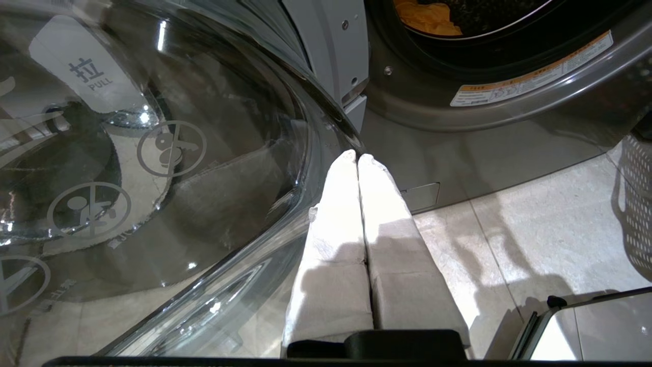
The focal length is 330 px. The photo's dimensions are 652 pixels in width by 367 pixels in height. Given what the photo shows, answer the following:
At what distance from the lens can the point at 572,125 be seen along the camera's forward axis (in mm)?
602

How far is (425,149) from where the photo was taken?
1.856ft

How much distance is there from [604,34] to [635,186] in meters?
0.42

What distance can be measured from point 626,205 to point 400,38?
65.0cm

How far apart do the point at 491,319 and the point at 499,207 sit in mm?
241

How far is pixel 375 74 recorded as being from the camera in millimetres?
455

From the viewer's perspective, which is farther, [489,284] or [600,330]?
[489,284]

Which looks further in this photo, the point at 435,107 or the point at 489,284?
the point at 489,284

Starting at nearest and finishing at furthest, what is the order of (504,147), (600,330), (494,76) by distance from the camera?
(600,330), (494,76), (504,147)

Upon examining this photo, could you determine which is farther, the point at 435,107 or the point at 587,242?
the point at 587,242

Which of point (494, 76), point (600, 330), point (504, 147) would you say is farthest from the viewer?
point (504, 147)

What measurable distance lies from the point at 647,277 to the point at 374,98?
63.9 cm

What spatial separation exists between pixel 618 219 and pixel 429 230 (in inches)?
15.00

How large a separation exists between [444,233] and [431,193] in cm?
10.9

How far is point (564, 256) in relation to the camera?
673mm

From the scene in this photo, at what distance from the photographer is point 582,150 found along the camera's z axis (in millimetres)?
692

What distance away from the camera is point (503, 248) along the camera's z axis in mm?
700

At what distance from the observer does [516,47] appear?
0.50m

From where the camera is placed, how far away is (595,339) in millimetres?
395

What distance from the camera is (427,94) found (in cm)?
49.7

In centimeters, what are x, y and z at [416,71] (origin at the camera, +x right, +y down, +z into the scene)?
(13.3, -16.2, 46.3)

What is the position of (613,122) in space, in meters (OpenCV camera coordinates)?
(0.564, -0.127, 0.635)

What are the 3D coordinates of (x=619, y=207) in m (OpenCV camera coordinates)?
(0.630, 0.041, 0.694)
